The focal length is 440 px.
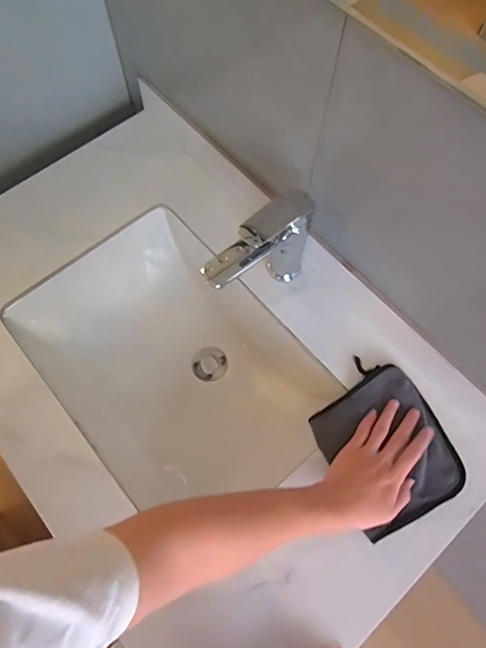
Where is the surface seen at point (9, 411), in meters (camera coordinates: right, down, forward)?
(-0.302, 0.113, 0.569)

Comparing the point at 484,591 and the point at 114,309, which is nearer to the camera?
the point at 114,309

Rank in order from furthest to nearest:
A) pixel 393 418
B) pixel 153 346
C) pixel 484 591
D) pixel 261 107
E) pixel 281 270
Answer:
pixel 484 591 > pixel 261 107 > pixel 153 346 > pixel 281 270 > pixel 393 418

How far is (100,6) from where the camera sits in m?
0.63

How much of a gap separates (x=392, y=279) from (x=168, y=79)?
1.679 feet

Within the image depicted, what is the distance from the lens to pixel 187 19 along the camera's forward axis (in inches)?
28.37

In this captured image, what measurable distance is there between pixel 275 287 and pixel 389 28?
66.7 centimetres

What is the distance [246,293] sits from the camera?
0.71 meters

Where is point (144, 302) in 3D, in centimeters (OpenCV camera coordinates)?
(-14.9, -3.2, 66.7)

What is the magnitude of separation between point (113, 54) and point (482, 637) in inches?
58.93

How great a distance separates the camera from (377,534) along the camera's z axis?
0.49 m

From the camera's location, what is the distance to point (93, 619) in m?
0.25

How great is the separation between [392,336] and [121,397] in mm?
402

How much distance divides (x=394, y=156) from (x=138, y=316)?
45.4 cm

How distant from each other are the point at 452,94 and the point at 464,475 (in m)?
0.51

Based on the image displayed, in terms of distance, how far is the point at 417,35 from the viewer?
2.955ft

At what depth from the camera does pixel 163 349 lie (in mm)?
692

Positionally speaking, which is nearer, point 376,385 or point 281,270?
point 376,385

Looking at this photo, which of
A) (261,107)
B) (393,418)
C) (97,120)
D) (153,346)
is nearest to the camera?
(393,418)

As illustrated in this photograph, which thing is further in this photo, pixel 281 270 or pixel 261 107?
pixel 261 107

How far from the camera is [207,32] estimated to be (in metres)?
0.75

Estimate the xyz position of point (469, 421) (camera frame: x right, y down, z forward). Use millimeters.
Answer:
(290, 125, 563)

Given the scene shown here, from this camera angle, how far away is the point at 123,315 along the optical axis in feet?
2.15
